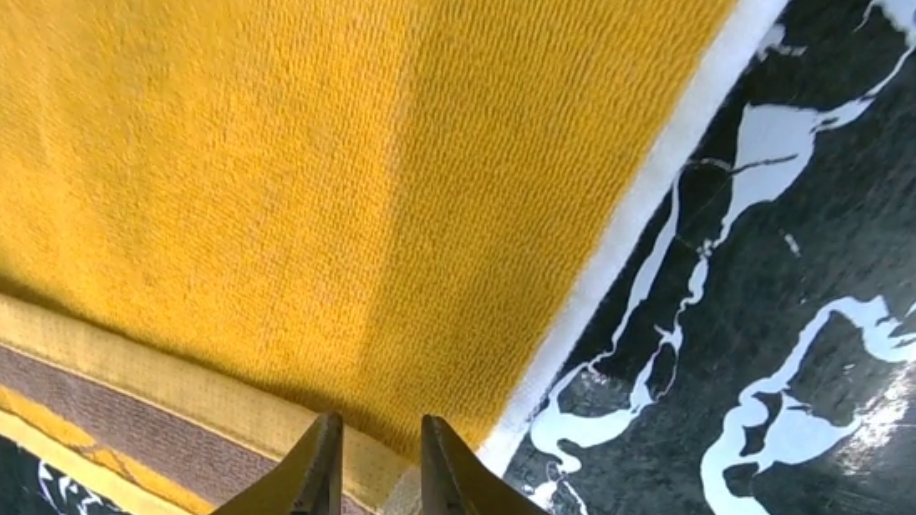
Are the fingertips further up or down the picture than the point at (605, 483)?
up

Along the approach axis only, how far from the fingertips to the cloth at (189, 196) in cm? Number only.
4.9

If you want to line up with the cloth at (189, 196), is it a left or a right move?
left

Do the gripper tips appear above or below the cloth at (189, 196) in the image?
below

